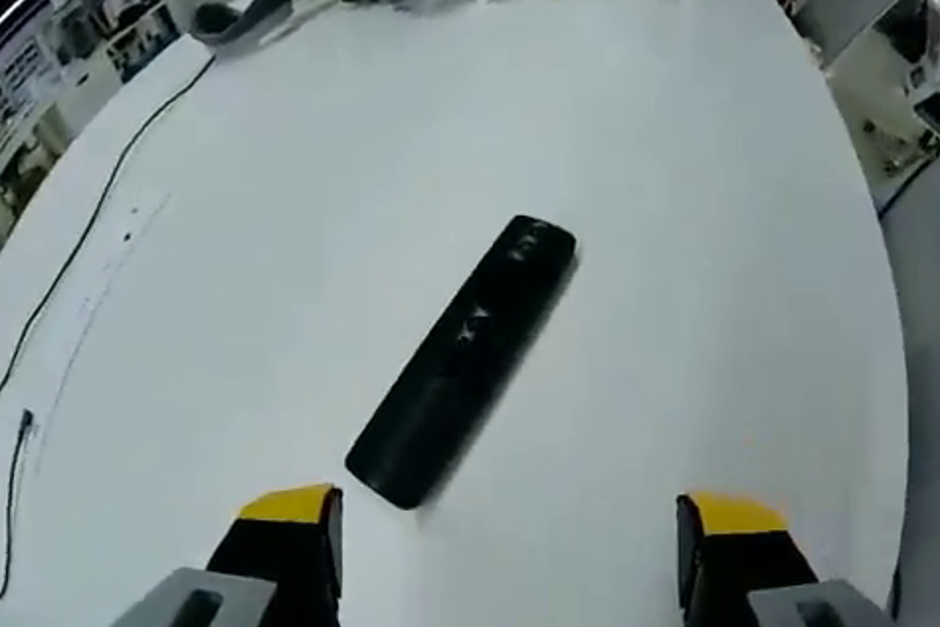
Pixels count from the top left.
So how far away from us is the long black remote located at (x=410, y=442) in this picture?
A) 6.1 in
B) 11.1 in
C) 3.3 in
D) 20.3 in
A

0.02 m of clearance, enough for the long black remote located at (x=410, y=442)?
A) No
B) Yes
A

